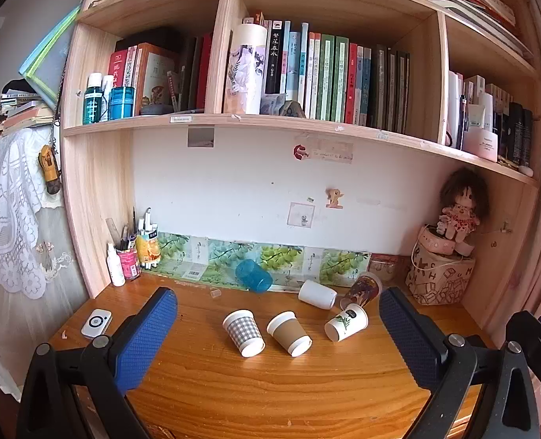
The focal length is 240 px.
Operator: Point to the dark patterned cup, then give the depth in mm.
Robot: (364, 290), 625 mm
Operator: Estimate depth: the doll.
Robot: The distance between the lens and the doll is 586 mm.
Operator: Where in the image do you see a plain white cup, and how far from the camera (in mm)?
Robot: (317, 294), 647 mm
